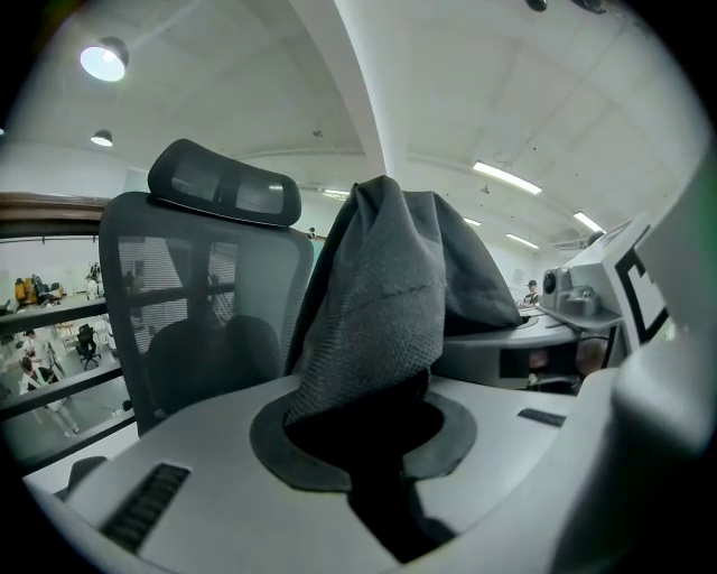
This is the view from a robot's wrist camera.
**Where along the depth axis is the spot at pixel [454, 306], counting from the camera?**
117 millimeters

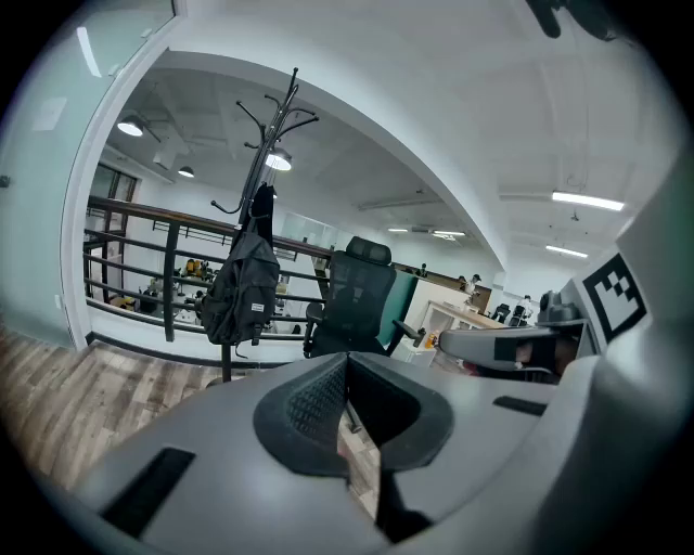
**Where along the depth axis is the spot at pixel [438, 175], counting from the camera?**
1550 millimeters

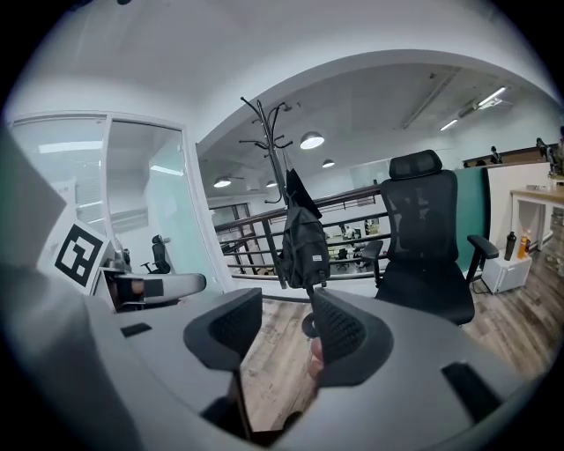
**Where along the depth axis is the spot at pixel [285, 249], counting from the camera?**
691 millimeters

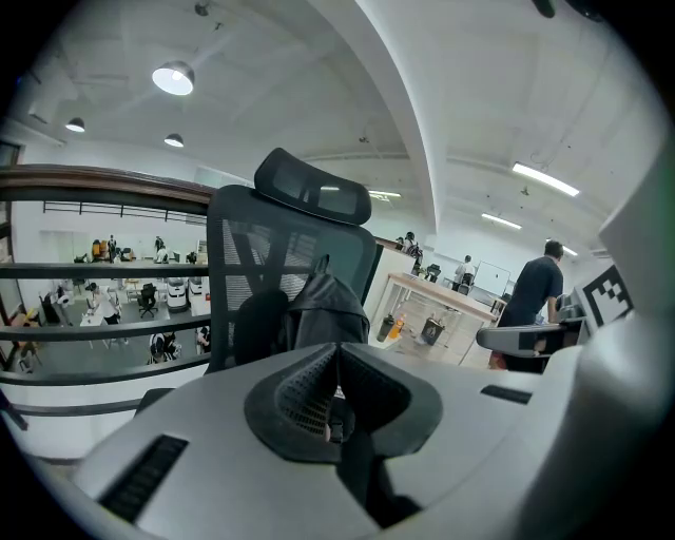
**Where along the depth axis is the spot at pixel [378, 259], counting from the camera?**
1116 millimeters

